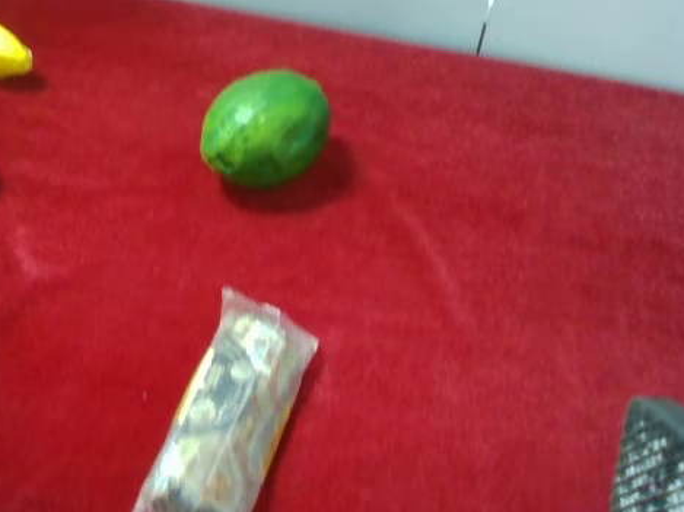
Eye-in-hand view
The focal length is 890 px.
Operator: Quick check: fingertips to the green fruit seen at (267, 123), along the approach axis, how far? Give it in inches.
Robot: 15.7 in.
